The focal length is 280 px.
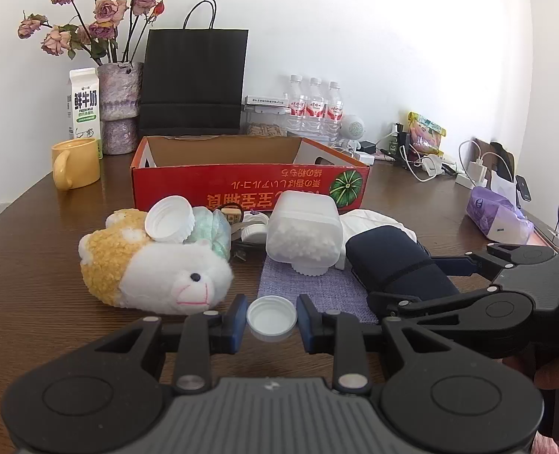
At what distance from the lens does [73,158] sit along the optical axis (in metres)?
0.362

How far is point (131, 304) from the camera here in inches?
6.68

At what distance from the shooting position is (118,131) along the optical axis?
580 mm

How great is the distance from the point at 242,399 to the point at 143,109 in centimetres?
69.4

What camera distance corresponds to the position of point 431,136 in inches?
35.98

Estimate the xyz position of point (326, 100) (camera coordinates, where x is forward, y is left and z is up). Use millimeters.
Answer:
(764, -143, 378)

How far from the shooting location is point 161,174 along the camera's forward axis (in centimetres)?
28.3

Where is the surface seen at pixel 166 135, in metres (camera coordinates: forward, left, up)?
(0.620, 0.276, 0.228)

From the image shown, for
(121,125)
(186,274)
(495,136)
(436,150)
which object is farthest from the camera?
(495,136)

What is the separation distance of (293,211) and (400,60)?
34.97 inches

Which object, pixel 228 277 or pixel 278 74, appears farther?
pixel 278 74

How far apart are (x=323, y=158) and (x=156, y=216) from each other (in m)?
0.368

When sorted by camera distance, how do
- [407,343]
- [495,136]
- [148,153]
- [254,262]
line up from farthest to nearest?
[495,136]
[148,153]
[254,262]
[407,343]

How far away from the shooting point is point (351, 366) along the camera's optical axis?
0.065 metres

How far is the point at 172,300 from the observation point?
0.164 m

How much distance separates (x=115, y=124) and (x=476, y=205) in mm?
829

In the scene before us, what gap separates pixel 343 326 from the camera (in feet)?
0.299

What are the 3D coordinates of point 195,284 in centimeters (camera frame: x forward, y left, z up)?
(16.9, 5.3, -3.6)

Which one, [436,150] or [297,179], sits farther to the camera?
[436,150]

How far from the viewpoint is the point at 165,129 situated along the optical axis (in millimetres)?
613

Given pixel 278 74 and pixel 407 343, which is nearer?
pixel 407 343

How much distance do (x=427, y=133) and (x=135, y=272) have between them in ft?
3.487

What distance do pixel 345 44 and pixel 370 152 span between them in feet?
1.207
